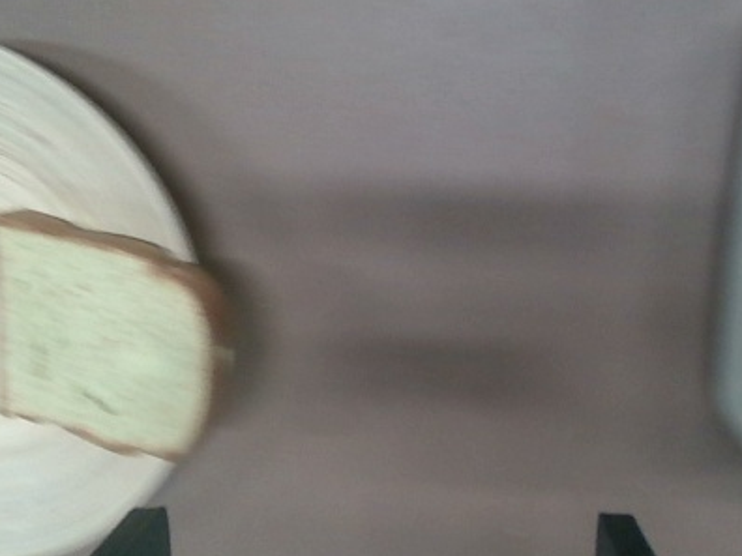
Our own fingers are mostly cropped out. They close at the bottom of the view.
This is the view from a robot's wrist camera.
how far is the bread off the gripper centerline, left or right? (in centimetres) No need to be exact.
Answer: 16 cm to the left.
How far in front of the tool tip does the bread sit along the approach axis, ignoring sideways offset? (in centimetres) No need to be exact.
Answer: 21 cm.
